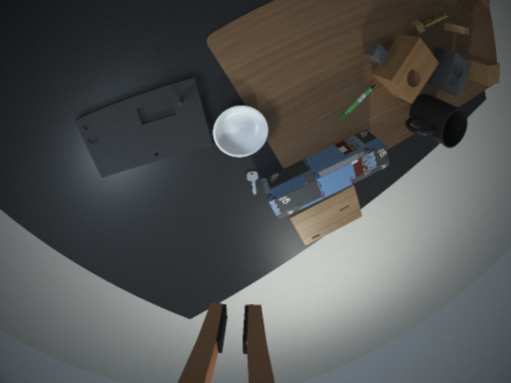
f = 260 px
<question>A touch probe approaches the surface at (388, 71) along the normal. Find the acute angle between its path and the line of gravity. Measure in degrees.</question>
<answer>90</answer>
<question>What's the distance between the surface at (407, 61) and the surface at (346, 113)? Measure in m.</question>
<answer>0.139</answer>
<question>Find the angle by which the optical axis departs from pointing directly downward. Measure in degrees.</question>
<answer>35</answer>
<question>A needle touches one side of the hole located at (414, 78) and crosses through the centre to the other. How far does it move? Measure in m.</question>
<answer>0.032</answer>
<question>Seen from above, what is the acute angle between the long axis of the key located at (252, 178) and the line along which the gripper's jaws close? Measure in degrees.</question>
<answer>84</answer>
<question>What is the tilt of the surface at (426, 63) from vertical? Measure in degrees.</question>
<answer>90</answer>
